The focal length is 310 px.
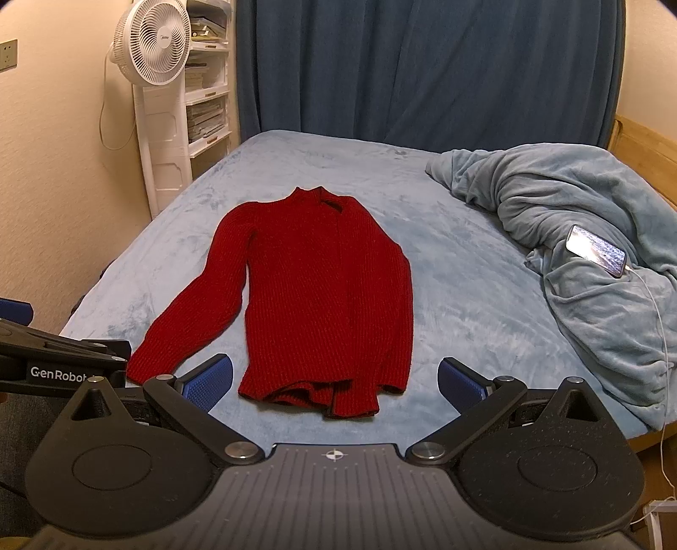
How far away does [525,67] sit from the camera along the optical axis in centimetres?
105.2

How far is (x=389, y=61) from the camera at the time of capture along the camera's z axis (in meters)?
1.193

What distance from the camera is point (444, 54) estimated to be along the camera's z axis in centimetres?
109.2

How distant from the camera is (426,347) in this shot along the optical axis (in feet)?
1.649

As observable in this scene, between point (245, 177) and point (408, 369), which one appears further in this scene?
point (245, 177)

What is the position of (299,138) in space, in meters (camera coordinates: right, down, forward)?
(-0.171, -0.695, 1.359)

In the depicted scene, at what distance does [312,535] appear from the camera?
0.124 ft

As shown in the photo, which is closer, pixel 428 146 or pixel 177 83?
pixel 177 83

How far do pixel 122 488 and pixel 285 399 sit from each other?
36.2 cm

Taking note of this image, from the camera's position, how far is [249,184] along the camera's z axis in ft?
3.066

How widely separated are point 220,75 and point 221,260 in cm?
122.8

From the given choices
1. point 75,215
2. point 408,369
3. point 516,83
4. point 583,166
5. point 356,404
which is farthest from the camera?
point 516,83

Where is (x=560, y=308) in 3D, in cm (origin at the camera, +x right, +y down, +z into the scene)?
(48.2, 4.3, 56.5)

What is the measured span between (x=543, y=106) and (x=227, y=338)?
1700 mm

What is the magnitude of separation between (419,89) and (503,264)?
100.7cm

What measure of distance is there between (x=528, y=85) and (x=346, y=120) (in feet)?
3.101

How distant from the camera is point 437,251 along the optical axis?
72.7 cm

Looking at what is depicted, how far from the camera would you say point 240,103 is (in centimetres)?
135.3

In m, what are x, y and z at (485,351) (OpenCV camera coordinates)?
(0.257, 0.110, 0.501)

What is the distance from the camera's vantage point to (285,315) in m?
0.494

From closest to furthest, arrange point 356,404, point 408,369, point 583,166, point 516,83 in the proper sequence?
1. point 356,404
2. point 408,369
3. point 583,166
4. point 516,83

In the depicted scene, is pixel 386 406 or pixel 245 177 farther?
pixel 245 177

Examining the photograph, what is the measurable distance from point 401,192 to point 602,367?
2.545 feet
